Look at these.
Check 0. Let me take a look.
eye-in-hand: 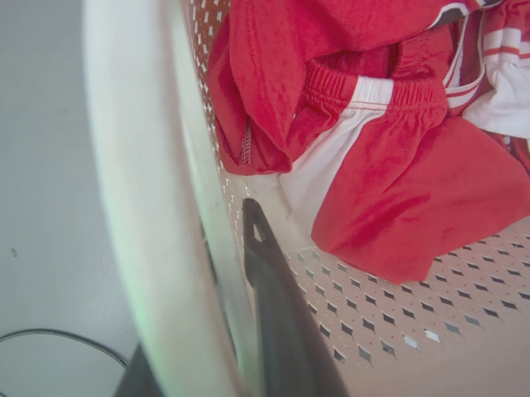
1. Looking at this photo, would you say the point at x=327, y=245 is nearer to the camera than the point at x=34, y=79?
yep
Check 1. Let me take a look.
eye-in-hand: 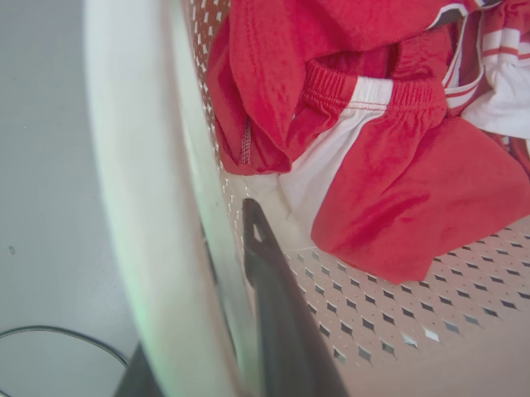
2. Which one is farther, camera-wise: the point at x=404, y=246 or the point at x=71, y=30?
the point at x=71, y=30
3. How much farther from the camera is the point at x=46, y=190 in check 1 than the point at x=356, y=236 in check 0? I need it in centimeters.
16.9 cm
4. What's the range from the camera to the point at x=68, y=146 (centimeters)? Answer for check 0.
38.8 cm
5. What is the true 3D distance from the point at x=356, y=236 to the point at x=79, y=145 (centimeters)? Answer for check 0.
41.3 cm
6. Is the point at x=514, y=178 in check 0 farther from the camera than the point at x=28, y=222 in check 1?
nope
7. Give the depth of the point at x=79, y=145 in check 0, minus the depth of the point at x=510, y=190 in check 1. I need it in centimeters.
17.3 cm
